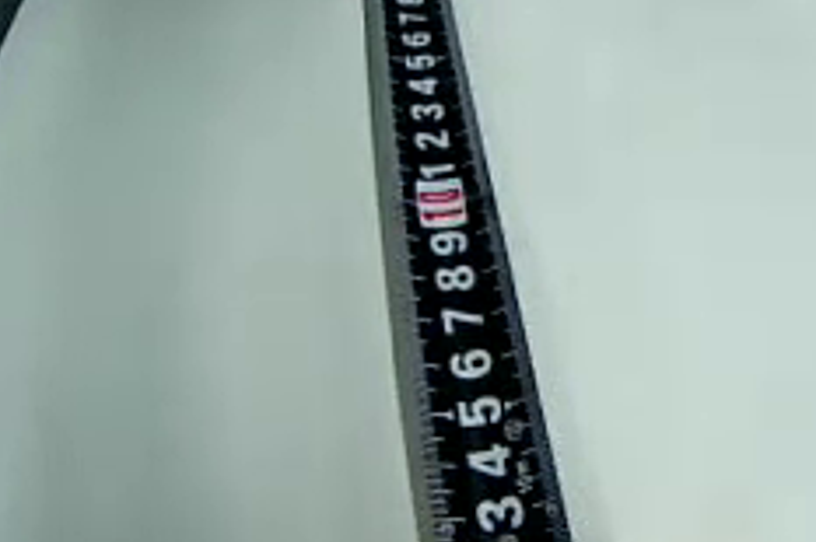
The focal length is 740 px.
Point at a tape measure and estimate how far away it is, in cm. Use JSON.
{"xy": [495, 522], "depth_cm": 12.5}
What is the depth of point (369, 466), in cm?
14.2
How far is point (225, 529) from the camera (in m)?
0.135
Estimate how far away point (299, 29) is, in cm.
22.5
